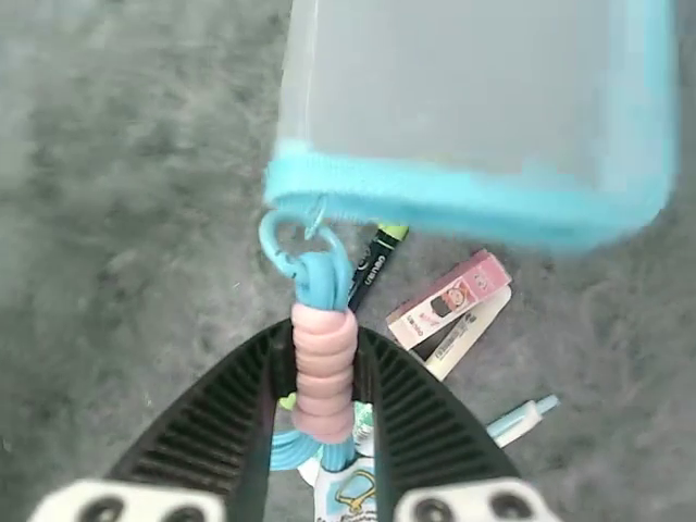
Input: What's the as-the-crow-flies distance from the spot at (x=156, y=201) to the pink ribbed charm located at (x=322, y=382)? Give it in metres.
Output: around 0.151 metres
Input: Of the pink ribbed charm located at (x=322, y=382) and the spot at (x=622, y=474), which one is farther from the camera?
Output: the spot at (x=622, y=474)
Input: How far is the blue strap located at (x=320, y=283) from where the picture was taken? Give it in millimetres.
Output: around 121 millimetres
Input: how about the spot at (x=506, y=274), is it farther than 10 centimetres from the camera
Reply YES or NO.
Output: YES
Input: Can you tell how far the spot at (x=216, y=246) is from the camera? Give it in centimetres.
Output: around 23.8 centimetres
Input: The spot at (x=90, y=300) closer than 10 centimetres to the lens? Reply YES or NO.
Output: NO
